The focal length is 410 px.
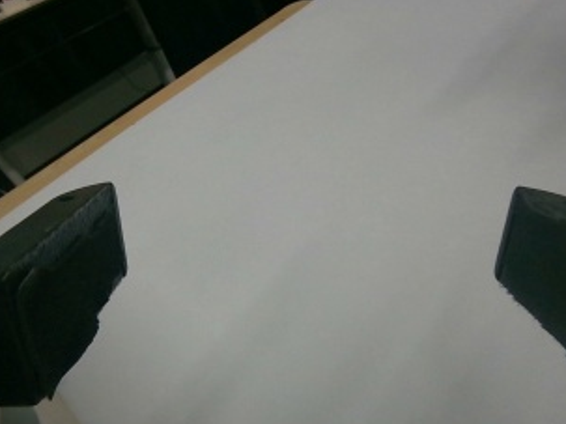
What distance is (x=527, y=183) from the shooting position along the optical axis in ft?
0.704

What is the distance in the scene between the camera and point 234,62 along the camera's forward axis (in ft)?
1.607

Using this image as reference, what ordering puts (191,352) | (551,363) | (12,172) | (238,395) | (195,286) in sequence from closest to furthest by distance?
(551,363) < (238,395) < (191,352) < (195,286) < (12,172)

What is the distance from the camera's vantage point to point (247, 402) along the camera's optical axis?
168 millimetres

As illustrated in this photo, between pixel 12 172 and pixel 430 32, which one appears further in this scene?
pixel 12 172

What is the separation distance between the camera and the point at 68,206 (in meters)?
0.080

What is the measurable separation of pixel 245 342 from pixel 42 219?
134 millimetres

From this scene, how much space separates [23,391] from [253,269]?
0.164 metres

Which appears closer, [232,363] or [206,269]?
[232,363]

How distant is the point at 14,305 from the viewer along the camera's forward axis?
0.060 metres

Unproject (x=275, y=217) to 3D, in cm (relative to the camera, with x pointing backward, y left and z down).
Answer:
(-25.3, 0.5, 0.4)

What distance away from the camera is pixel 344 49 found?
423mm

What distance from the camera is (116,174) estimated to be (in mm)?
360

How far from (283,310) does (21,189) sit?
39.0 cm

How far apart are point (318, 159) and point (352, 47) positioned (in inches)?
7.64

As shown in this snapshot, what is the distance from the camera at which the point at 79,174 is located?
383 millimetres

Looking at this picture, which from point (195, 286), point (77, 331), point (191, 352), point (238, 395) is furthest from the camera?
point (195, 286)

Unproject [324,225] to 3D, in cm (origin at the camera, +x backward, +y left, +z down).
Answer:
(-23.6, -2.4, 0.8)

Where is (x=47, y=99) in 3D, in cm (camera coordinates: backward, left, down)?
(-158.3, 92.6, -44.1)

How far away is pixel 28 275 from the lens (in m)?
0.063

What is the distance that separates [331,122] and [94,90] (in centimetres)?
161.8

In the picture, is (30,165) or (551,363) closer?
(551,363)

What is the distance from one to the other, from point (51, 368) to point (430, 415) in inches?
5.13
